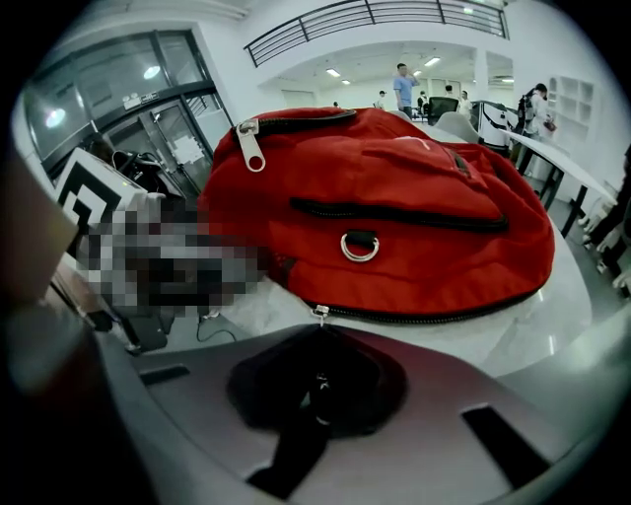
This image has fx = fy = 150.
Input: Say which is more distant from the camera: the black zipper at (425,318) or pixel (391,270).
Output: pixel (391,270)
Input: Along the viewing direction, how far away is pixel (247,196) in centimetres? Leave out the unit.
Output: 12.1
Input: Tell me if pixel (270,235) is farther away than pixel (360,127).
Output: nope
